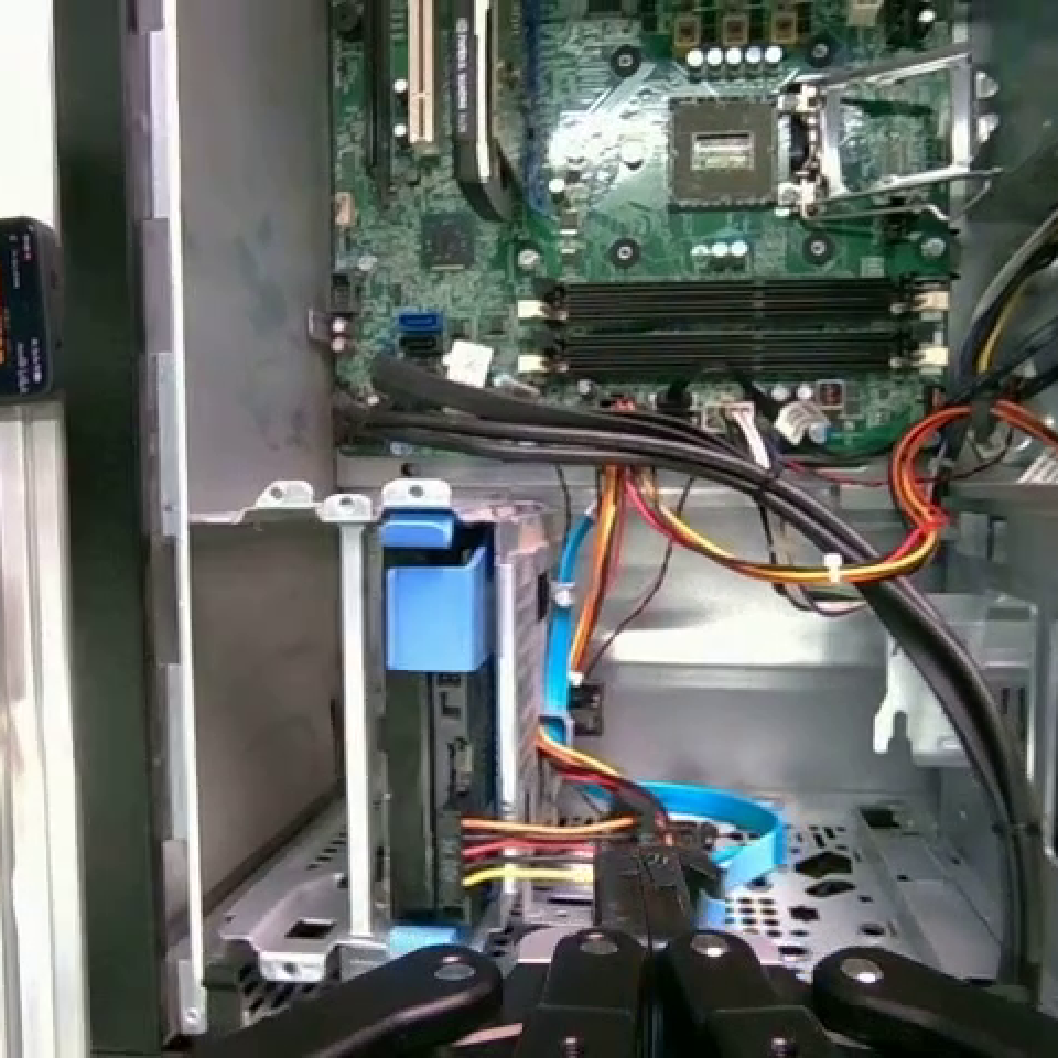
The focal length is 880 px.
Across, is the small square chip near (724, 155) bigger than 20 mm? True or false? True
